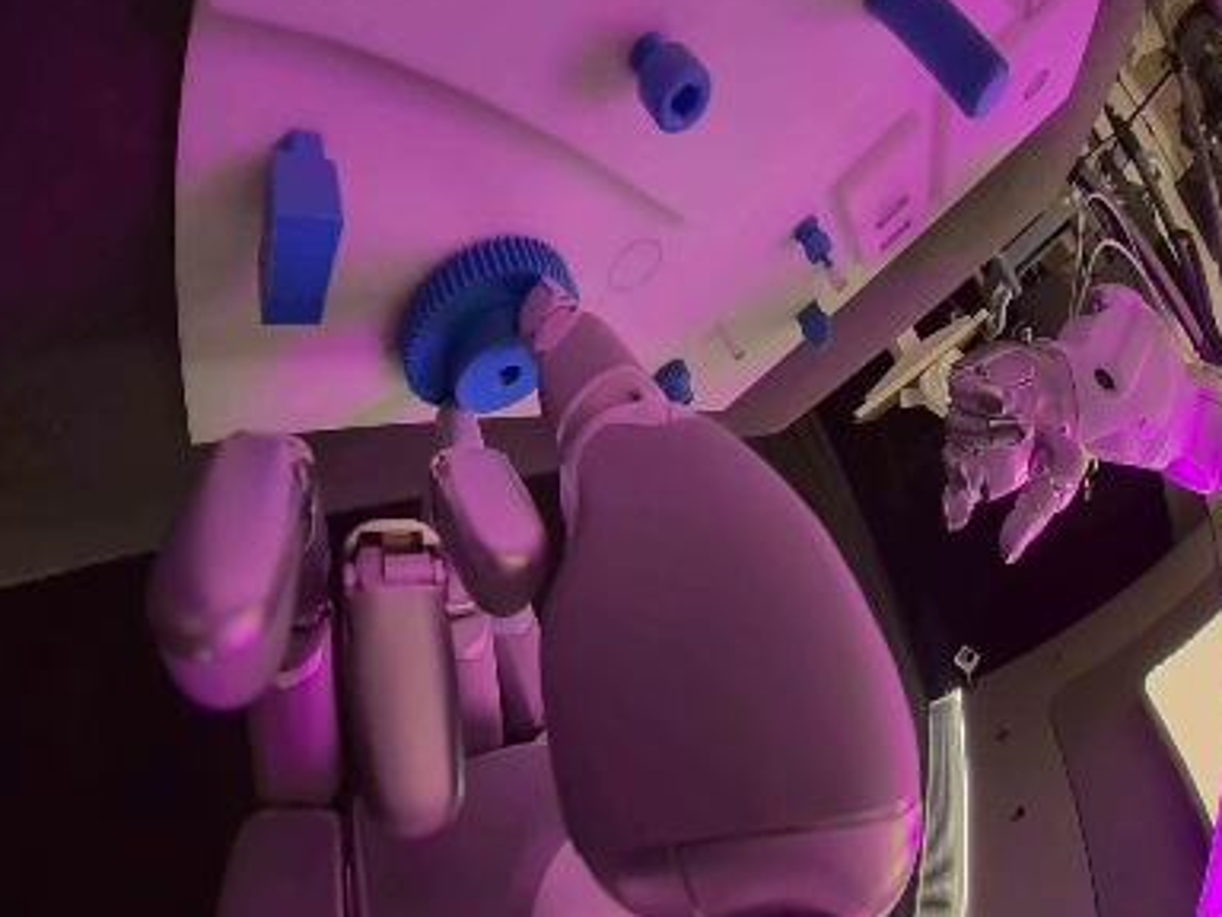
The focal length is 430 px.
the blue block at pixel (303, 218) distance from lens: 56 millimeters
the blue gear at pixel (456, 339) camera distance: 119 millimeters
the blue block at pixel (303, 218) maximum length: 31 millimeters
